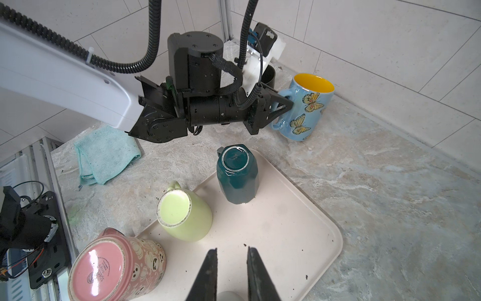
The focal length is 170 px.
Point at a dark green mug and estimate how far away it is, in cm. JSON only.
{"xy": [238, 171], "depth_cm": 27.4}
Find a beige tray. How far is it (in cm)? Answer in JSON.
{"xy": [279, 224], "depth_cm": 33.5}
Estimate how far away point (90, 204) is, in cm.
40.7
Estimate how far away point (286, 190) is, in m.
0.364
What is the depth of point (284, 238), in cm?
32.2
